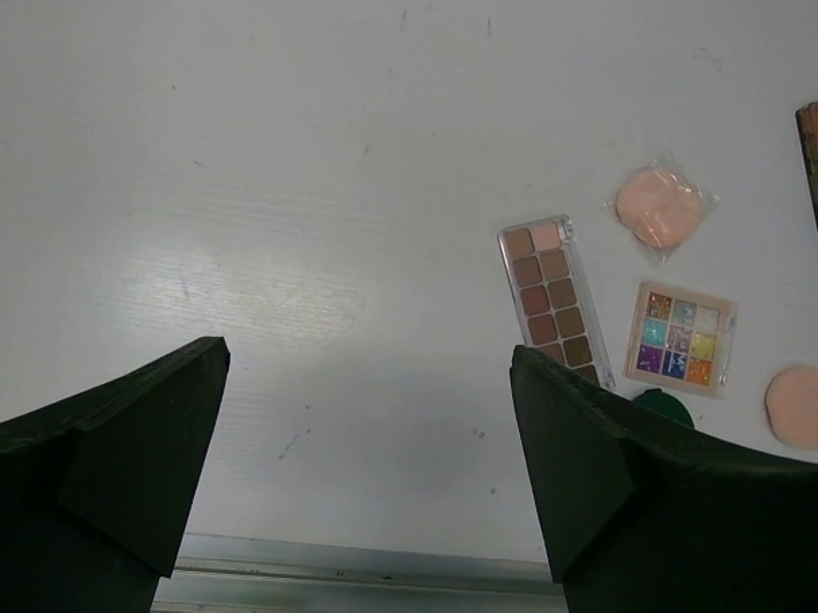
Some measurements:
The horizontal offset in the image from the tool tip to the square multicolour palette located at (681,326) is 21.9 centimeters right.
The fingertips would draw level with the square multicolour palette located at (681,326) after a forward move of 14.4 centimeters.
